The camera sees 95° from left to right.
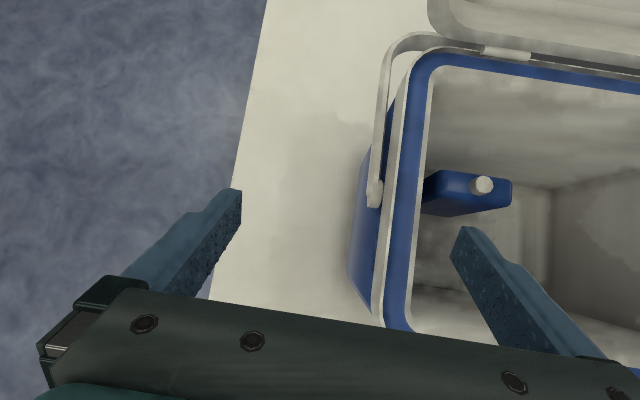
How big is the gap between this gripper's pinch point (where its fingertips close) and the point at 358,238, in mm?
255

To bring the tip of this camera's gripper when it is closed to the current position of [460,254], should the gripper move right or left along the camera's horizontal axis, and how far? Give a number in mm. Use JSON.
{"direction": "right", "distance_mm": 53}

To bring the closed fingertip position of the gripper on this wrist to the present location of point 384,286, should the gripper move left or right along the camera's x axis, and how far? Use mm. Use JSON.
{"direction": "right", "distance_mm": 34}

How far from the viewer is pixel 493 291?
0.114m

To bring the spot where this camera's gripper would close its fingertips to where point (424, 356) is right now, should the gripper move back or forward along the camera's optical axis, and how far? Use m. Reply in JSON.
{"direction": "back", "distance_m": 0.093}

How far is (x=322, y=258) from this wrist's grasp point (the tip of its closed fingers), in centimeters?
36.7

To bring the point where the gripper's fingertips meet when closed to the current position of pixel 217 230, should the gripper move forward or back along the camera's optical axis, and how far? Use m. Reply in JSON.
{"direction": "back", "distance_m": 0.034}

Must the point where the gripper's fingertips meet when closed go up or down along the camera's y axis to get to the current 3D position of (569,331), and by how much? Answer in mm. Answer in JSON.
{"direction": "down", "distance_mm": 27}

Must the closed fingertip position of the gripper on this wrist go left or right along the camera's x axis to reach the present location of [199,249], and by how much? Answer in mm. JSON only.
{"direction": "left", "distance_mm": 57}

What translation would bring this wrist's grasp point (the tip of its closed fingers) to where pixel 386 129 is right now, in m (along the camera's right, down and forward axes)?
(0.056, -0.087, 0.159)

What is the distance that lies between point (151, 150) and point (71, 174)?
0.340 metres

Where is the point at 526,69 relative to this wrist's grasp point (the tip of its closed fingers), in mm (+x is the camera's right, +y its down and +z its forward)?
(162, -124, 100)

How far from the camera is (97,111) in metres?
1.280

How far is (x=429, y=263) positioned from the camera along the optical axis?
0.485 meters

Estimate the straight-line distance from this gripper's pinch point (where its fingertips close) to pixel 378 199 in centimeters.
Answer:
12.6

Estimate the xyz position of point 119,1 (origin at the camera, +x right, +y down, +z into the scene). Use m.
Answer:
(-0.926, -0.917, 1.359)

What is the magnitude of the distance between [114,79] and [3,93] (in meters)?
0.473

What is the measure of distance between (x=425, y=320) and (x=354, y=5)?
59.1cm

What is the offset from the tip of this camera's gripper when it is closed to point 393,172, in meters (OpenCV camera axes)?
(0.046, -0.035, 0.090)

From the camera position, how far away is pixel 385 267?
225 mm
